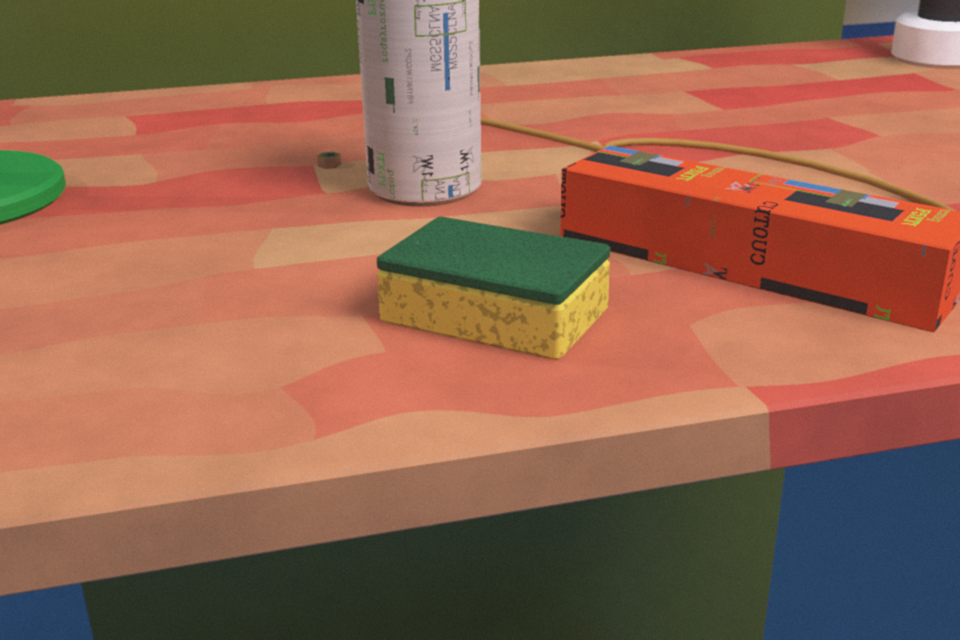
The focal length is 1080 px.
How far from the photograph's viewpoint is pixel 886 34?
5.344 meters

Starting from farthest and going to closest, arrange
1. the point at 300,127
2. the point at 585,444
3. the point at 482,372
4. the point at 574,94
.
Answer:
1. the point at 574,94
2. the point at 300,127
3. the point at 482,372
4. the point at 585,444

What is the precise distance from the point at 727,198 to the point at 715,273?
0.119 ft

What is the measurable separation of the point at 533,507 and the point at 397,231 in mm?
219

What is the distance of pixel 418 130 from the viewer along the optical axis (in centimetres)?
58.0

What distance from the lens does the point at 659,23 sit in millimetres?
1120

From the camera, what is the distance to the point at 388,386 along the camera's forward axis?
1.379 feet

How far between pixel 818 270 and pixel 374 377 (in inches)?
7.95

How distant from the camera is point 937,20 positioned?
876mm

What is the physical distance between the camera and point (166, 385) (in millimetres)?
424

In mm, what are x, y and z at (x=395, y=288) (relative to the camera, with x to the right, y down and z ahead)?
(-36, -13, 459)

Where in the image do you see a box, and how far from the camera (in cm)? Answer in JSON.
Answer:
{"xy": [769, 233], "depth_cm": 48.3}

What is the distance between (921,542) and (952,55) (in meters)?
1.110

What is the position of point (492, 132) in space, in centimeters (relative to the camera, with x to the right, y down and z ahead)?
(0.9, -12.7, 73.3)

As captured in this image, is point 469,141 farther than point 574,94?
No

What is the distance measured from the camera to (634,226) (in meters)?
0.525

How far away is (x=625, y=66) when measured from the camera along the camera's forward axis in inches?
35.50

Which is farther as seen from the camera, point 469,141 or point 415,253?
point 469,141

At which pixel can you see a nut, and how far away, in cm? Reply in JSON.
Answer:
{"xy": [329, 160], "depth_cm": 66.5}
